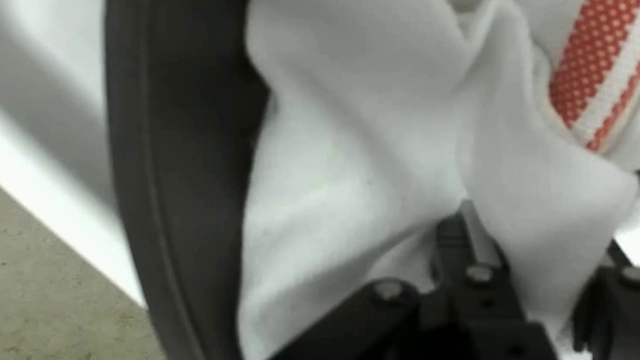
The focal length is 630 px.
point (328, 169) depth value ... 15 cm.
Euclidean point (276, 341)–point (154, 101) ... 7 cm.
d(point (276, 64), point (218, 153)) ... 2 cm.
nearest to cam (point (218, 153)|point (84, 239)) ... Point (218, 153).
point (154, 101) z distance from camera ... 12 cm.
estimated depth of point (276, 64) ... 14 cm.
